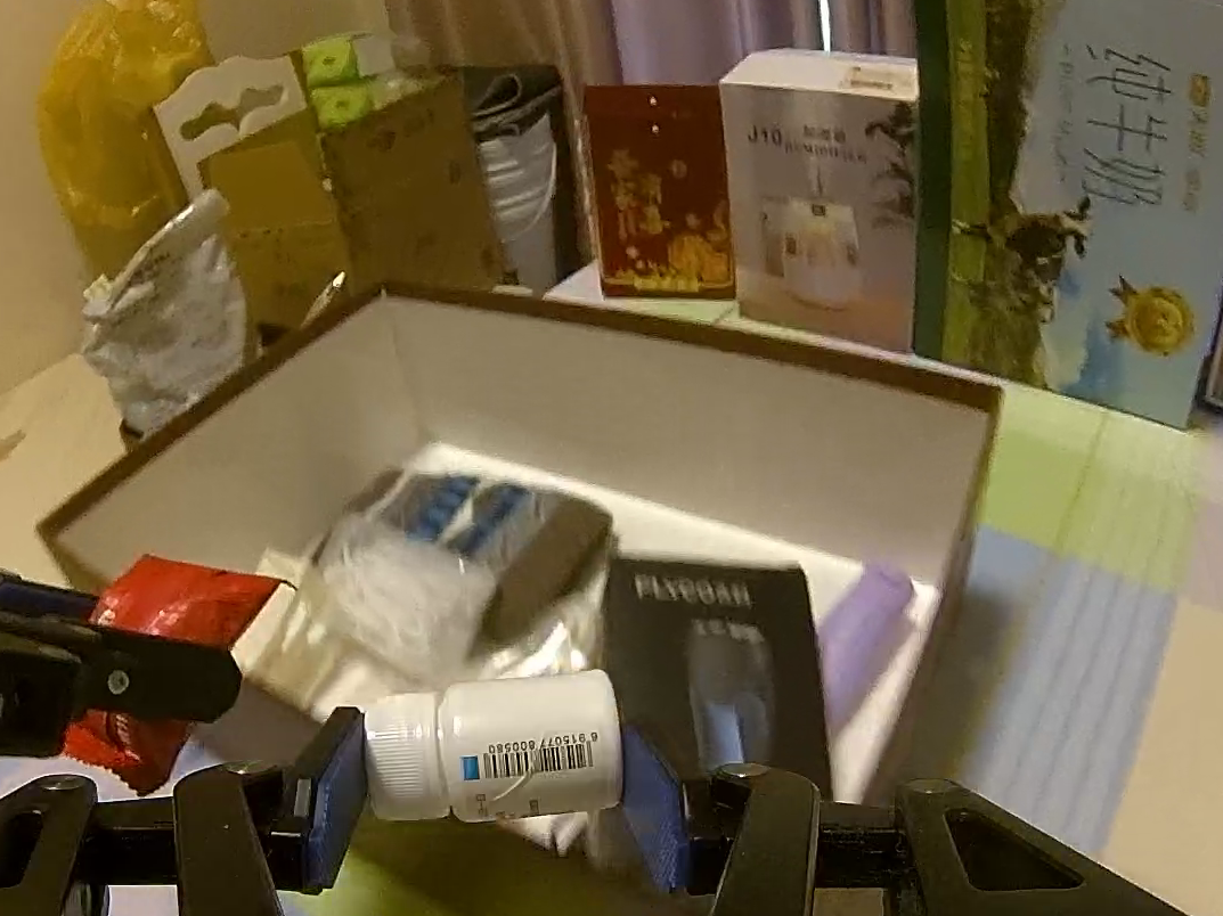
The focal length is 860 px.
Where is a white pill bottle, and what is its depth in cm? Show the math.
Location: (497, 760)
Edge pixels: (485, 681), (500, 819)
Apparent size = √((500 − 485)² + (819 − 681)²) = 139 px
Physical size ≈ 2.3 cm
Depth = focal length × physical size / apparent size = 860 × 2.3 / 139 = 14.2 cm
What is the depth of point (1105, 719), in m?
0.290
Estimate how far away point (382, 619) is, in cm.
38.4
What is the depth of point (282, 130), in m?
1.252
